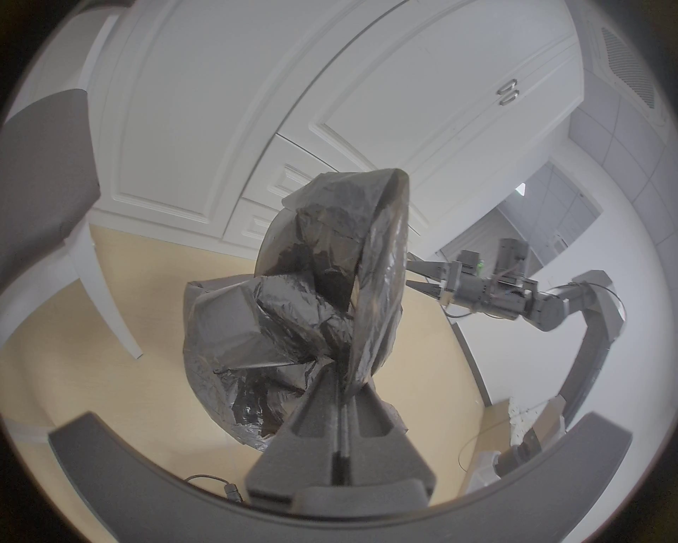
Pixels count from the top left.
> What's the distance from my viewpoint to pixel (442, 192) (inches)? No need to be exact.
25
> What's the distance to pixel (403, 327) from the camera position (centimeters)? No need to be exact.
117
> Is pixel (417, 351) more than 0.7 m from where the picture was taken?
Yes.
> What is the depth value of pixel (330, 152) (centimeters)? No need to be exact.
41
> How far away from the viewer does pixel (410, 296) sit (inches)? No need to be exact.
63
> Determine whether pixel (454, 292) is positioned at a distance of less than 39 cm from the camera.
Yes.
